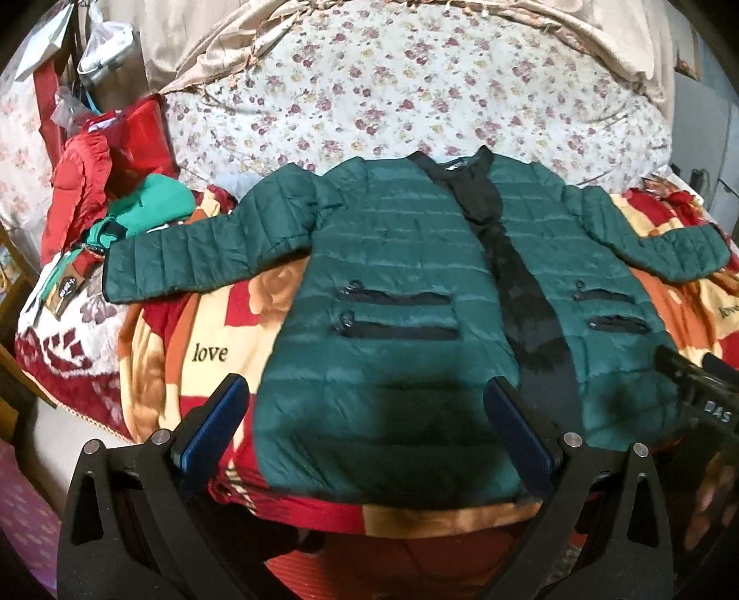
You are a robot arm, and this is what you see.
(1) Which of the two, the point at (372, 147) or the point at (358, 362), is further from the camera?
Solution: The point at (372, 147).
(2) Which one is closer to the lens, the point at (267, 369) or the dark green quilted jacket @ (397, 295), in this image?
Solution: The point at (267, 369).
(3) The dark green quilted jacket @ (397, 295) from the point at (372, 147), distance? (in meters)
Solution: 0.403 meters.
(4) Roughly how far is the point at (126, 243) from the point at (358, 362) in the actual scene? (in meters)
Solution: 0.408 meters.
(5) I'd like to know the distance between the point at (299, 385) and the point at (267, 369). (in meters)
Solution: 0.034 meters.
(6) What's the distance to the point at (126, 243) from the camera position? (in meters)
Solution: 0.319 meters.
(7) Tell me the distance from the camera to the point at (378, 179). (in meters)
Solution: 0.472 meters.
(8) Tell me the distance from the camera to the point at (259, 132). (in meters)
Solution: 0.548 meters.
